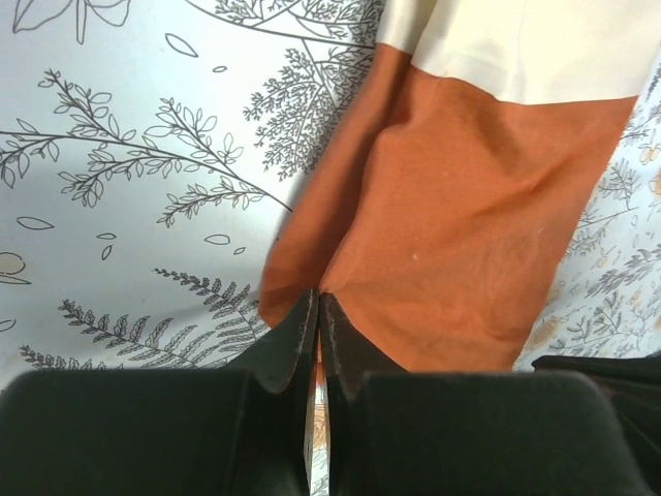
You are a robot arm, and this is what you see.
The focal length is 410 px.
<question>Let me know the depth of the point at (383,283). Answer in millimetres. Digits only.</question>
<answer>174</answer>
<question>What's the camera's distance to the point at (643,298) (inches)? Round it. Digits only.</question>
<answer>14</answer>
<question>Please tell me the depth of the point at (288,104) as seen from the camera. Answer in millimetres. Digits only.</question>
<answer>126</answer>
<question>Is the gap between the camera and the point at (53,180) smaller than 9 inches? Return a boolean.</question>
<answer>true</answer>
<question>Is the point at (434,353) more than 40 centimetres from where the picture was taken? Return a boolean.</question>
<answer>false</answer>
